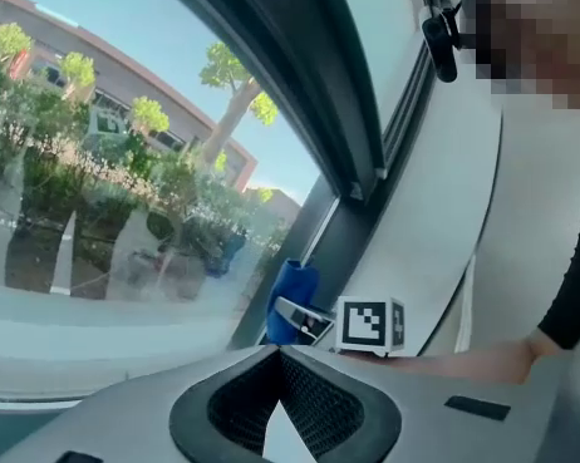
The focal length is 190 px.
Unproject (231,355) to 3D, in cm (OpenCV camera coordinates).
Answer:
(-3.0, 6.5, 8.4)

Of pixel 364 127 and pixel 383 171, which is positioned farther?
pixel 383 171

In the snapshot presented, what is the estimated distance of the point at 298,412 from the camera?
74 mm

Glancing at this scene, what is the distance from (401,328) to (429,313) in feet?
0.92

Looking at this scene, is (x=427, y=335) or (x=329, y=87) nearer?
(x=329, y=87)

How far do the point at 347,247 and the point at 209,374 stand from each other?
47.3cm

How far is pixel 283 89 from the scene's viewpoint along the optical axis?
23.6 centimetres

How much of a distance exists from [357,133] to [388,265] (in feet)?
1.09

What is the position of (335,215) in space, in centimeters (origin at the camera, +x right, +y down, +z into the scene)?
(12.7, -4.6, 52.5)

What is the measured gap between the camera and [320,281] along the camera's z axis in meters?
0.50

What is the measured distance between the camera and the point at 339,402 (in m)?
0.06

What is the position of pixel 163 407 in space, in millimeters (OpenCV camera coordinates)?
(-41, 57, 39)

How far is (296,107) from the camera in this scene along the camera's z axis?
0.27 meters

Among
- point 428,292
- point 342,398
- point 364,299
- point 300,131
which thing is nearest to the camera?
point 342,398

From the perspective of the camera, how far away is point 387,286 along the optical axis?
45.5cm

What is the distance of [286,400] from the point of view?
8.4 cm

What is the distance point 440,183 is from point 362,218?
0.823 ft

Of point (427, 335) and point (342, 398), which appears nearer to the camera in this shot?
point (342, 398)

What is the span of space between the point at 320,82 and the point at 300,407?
0.30 m

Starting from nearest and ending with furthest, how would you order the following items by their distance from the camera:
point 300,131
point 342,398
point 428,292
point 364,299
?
point 342,398
point 364,299
point 300,131
point 428,292

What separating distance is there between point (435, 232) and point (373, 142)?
28.1cm

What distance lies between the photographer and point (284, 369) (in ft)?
0.29

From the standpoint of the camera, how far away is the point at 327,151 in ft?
1.19
